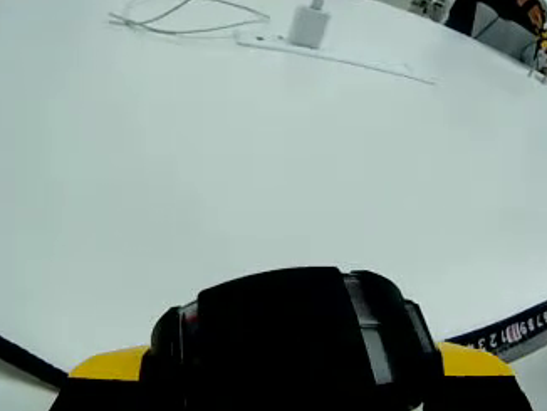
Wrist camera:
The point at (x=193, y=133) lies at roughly 25.3 centimeters from the camera.
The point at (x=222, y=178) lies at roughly 22.7 centimeters from the camera.
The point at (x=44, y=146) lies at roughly 20.7 centimeters from the camera.
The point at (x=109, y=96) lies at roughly 26.3 centimeters from the camera.
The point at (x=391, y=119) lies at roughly 34.9 centimeters from the camera.
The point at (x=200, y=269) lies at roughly 17.7 centimeters from the camera.
